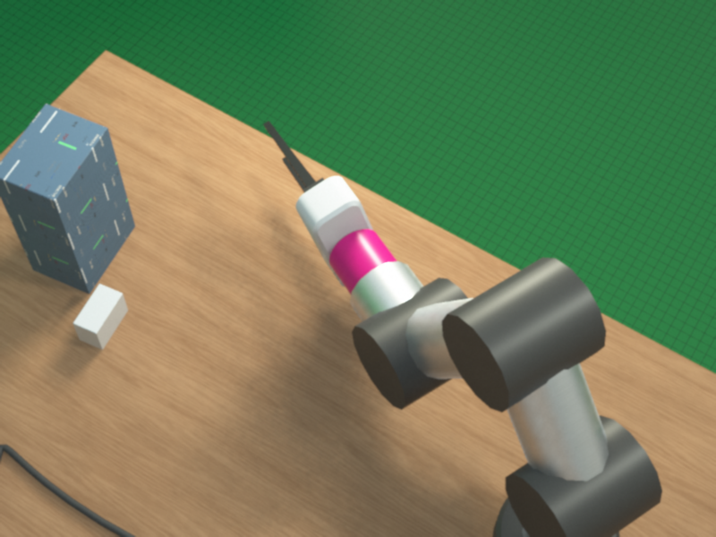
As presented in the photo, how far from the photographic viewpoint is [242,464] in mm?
1038

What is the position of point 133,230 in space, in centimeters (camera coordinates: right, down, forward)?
(-23.3, -3.9, 116.9)

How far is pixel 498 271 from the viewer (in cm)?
115.0

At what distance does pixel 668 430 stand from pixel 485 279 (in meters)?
0.23

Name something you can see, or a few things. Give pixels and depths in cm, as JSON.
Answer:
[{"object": "block", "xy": [100, 316], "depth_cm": 107.7}]

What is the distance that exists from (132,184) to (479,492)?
1.601 ft

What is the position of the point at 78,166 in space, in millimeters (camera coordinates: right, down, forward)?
(-250, -92, 1007)

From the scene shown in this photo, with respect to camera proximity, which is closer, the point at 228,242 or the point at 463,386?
the point at 463,386

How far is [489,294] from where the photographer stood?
82.0 cm

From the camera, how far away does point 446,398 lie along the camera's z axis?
1076 millimetres

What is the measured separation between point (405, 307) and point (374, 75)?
1337 mm

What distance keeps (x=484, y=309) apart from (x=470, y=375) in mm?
63

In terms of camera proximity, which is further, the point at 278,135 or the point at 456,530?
the point at 278,135

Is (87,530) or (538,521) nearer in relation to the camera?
(538,521)

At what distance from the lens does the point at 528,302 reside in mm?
801

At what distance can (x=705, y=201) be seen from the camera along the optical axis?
208.2 centimetres

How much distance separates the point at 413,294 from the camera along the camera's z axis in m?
0.97

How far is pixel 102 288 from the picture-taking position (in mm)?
1093
